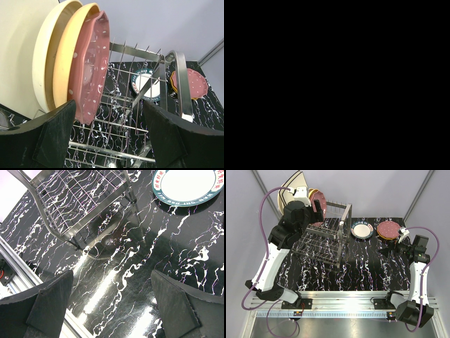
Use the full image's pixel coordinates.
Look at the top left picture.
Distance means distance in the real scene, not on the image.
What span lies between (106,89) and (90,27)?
1.761ft

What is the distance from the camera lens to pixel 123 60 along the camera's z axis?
79.4cm

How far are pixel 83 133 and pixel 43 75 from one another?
47.4 centimetres

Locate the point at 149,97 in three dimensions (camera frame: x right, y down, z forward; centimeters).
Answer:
(18.8, 6.4, 69.6)

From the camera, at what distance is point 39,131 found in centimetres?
7.0

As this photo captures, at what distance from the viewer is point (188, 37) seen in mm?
695

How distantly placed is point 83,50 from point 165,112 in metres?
0.109

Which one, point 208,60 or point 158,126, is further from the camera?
point 208,60

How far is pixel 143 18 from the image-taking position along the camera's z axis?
56.2 centimetres

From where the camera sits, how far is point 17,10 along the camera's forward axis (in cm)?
18.5

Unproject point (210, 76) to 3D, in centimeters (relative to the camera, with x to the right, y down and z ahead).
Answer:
(61.2, -5.5, 84.2)

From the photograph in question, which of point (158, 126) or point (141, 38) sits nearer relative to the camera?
point (158, 126)

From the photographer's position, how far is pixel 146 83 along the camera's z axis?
0.460 metres

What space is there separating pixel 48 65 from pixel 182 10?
60.5 cm

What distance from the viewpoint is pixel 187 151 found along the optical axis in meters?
0.065

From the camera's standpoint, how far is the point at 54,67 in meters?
0.157

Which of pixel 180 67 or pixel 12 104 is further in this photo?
pixel 180 67
